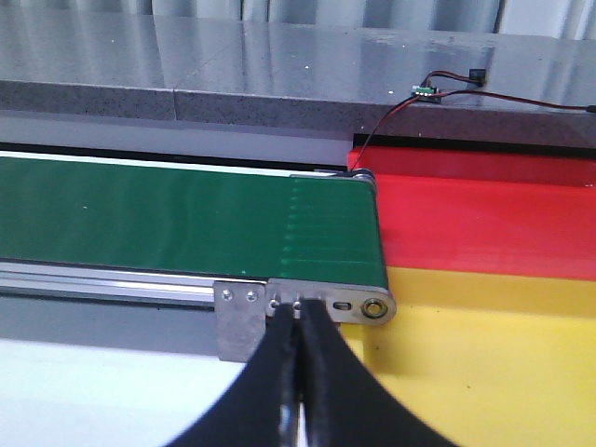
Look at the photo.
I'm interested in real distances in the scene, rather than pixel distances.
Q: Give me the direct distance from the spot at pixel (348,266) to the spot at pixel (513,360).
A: 5.4 inches
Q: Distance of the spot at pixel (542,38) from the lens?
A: 40.2 inches
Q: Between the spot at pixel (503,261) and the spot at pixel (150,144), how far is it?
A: 17.5 inches
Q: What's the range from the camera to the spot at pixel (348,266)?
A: 12.0 inches
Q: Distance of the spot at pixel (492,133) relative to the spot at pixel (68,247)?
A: 18.1 inches
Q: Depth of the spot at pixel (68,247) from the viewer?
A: 12.2 inches
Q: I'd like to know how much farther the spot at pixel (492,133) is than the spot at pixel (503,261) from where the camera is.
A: 4.3 inches
